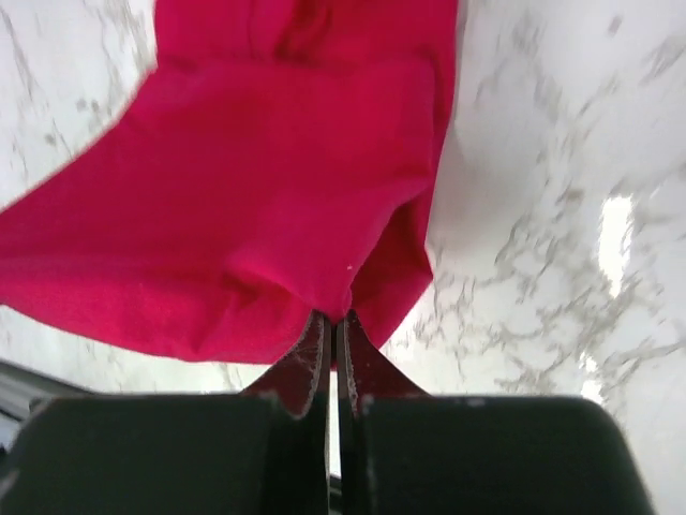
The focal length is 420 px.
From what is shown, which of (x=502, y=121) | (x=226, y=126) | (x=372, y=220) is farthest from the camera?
(x=226, y=126)

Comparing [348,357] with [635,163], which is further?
[635,163]

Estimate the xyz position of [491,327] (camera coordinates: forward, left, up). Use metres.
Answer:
(0.255, -0.092, -0.042)

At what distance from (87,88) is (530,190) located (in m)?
0.379

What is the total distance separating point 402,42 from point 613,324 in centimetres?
19.3

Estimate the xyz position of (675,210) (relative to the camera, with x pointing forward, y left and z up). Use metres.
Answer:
(0.201, -0.162, 0.023)

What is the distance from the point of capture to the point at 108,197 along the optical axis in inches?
9.67

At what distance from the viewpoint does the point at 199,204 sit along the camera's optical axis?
0.791 ft

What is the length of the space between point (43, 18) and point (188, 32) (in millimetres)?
200

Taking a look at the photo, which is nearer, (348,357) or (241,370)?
(348,357)

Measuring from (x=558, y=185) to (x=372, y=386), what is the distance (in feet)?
0.624

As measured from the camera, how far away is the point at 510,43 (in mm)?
217

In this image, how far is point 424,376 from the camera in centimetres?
28.3

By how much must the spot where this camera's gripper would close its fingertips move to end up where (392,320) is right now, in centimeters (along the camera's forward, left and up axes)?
(6.2, -2.8, -1.0)

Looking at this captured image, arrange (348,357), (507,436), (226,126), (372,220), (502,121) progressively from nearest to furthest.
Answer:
1. (507,436)
2. (348,357)
3. (372,220)
4. (502,121)
5. (226,126)

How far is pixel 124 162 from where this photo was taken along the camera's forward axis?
26.5 centimetres

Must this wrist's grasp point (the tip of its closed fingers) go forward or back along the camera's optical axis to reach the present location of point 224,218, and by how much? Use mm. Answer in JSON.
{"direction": "forward", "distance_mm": 83}

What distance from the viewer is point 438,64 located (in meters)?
0.228

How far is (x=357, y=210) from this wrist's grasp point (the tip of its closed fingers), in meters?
0.076

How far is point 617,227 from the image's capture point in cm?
21.4

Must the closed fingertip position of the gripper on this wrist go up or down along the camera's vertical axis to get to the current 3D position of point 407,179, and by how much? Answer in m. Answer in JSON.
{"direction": "up", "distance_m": 0.064}

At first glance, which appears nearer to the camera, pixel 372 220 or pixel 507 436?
pixel 507 436

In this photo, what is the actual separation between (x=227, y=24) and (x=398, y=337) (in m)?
0.236

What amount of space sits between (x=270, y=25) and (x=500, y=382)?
0.859 ft

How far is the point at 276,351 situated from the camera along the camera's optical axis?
0.172 m

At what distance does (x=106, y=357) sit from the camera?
0.456 meters

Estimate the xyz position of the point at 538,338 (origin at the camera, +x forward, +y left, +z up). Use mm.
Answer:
(244, -116, -47)
